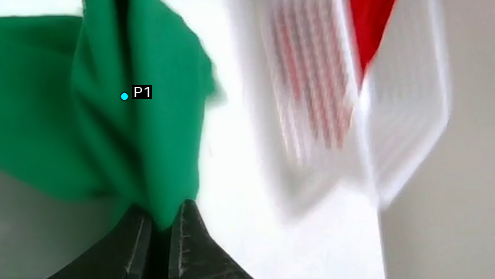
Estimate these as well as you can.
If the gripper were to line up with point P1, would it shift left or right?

Left.

